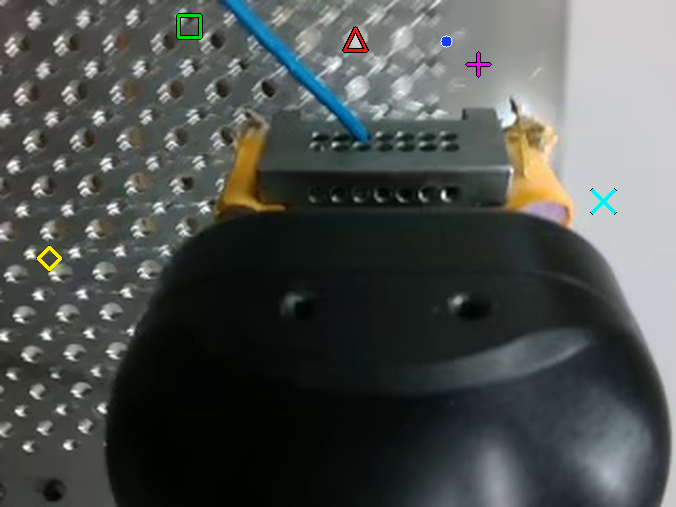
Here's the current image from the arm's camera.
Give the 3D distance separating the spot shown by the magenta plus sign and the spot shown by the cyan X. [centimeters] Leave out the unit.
9.3

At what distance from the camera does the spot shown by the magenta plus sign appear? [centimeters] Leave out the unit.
27.9

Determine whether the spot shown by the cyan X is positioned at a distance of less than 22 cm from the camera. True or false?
False

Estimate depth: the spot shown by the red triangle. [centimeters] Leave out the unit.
27.5

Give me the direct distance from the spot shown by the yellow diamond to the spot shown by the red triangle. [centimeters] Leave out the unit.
17.0

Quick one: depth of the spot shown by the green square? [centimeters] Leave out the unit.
27.1

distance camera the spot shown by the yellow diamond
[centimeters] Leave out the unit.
29.6

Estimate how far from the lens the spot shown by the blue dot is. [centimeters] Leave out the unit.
27.6

